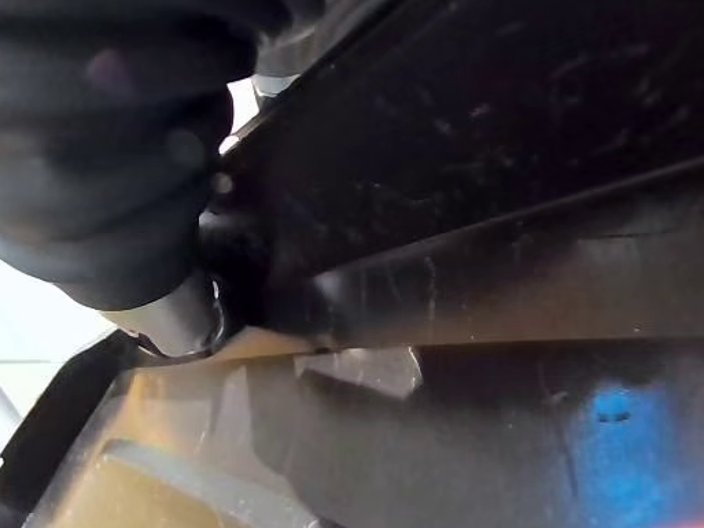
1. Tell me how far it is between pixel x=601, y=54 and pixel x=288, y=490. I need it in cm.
Approx. 9.0cm.
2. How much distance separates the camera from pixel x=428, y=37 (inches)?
Approx. 2.6in.
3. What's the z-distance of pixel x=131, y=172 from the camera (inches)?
Approx. 2.3in.
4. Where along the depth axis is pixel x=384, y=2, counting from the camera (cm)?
Approx. 6.4cm.
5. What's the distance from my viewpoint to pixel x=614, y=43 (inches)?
Approx. 2.4in.
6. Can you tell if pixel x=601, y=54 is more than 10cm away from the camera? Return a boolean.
False
